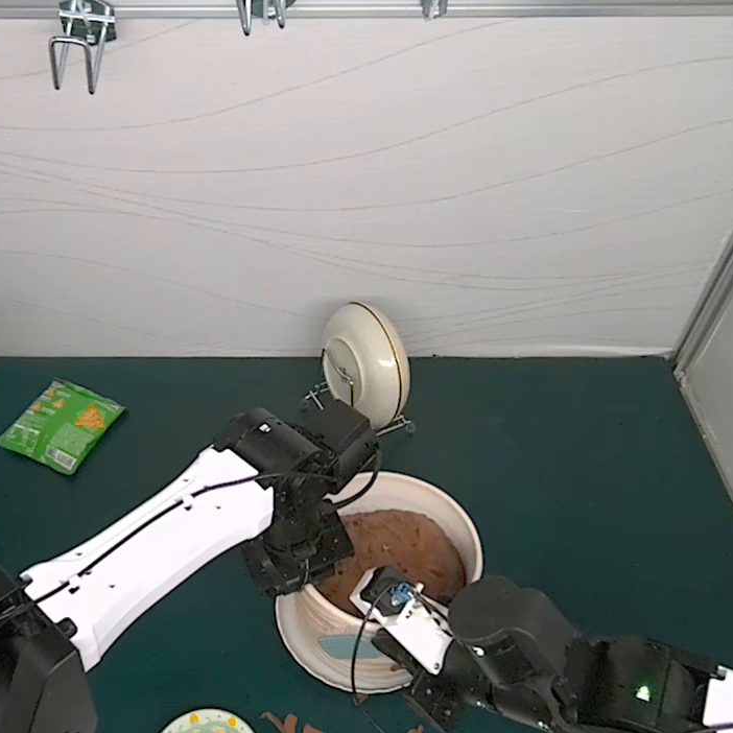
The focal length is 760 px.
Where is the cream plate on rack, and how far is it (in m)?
(363, 358), 1.011 m
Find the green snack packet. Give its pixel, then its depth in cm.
(64, 423), 112.0 cm
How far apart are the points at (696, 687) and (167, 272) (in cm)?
89.8
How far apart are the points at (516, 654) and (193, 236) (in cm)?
78.5
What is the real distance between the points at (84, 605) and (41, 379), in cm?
78.4
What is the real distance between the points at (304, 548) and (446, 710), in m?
0.180
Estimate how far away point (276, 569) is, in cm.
72.2
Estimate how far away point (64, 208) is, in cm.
105.6
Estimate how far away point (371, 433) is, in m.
0.674
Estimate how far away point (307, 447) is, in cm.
58.9
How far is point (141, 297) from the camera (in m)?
1.176
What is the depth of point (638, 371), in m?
1.258
